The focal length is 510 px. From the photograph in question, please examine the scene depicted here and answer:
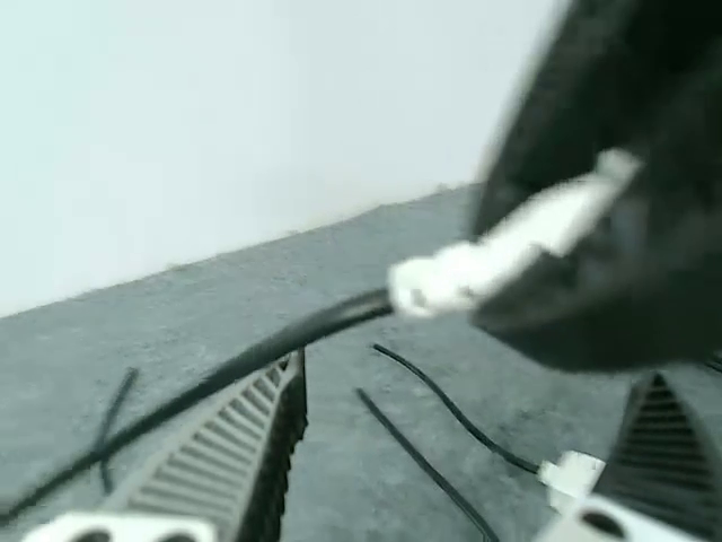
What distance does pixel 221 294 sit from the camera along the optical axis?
431mm

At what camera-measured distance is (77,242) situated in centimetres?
42.8

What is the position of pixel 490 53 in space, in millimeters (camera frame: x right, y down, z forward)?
(140, -232, 543)

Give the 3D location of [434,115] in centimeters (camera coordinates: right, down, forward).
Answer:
(8.1, -16.6, 54.4)

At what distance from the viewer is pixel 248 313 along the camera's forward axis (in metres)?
0.405

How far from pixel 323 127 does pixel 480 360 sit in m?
0.273

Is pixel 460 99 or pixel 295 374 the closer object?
pixel 295 374

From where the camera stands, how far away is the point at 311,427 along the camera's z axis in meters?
0.302

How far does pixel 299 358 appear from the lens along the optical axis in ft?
0.381

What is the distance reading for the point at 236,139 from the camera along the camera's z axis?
0.453 m

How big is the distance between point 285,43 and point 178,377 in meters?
0.289

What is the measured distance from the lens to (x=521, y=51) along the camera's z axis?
1.846 ft

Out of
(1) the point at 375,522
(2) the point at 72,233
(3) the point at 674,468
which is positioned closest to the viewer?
(3) the point at 674,468

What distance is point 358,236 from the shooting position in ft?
1.652

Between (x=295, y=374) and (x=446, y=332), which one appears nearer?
(x=295, y=374)

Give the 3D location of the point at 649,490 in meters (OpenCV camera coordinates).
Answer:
(0.047, 0.035, 0.082)

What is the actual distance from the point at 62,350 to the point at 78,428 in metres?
0.090

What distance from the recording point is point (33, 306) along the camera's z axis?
1.419 ft

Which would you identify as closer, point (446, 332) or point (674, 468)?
point (674, 468)

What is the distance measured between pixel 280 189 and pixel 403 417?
0.273m

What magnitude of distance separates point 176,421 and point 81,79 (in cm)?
26.1

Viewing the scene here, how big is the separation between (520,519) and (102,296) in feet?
1.217

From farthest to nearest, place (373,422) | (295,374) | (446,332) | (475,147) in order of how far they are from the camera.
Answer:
(475,147), (446,332), (373,422), (295,374)
